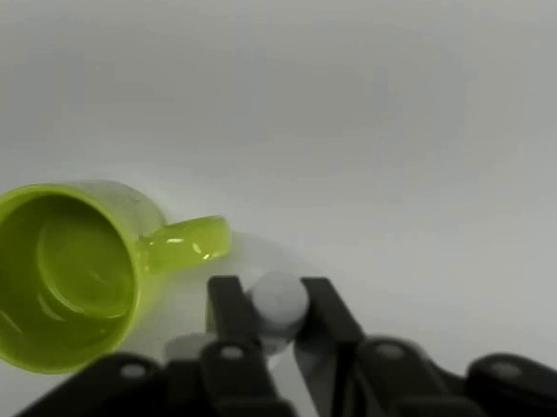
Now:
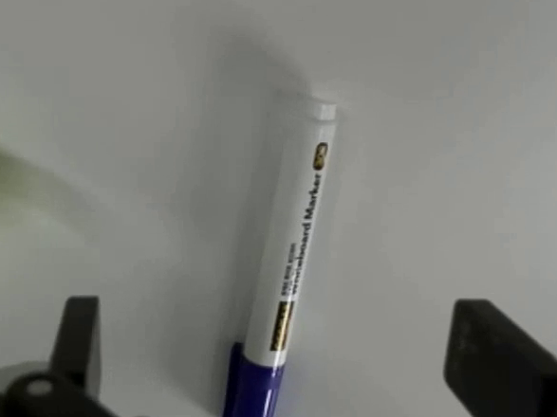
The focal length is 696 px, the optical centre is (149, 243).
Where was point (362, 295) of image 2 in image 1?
[494, 274]
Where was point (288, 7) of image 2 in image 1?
[395, 97]
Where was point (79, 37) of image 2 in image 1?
[263, 145]
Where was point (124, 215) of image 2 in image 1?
[313, 255]
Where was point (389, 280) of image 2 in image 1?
[511, 259]
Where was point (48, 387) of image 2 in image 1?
on the gripper
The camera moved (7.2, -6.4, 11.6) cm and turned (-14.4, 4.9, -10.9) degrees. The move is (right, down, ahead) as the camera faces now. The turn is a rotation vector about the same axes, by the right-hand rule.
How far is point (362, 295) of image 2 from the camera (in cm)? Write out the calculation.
Match in image 1: (494, 274)
Lens distortion: small
Corrected for the turn = (494, 274) rotated by (14.4, -4.9, 10.9) degrees = (430, 158)
Disparity in y = 158 − 295 = -137 px
Pixels from centre = 158 − 243 = -85 px
Depth = (focal length × move down − pixels from centre × move ahead) ÷ disparity = (696 × (-6.4) − (-85) × 11.6) ÷ (-137) = (-4454.4 − (-986)) ÷ (-137) = -3468.4 ÷ (-137) = 25.3 cm
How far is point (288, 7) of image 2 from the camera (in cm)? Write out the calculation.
Match in image 1: (395, 97)
Lens distortion: small
Corrected for the turn = (395, 97) rotated by (14.4, -4.9, 10.9) degrees = (388, -43)
Disparity in x = 388 − 288 = 100 px
Pixels from centre = 388 − 149 = 239 px
Depth = (focal length × move right − pixels from centre × move ahead) ÷ disparity = (696 × 7.2 − 239 × 11.6) ÷ 100 = (5011.2 − 2772.4) ÷ 100 = 2238.8 ÷ 100 = 22.4 cm
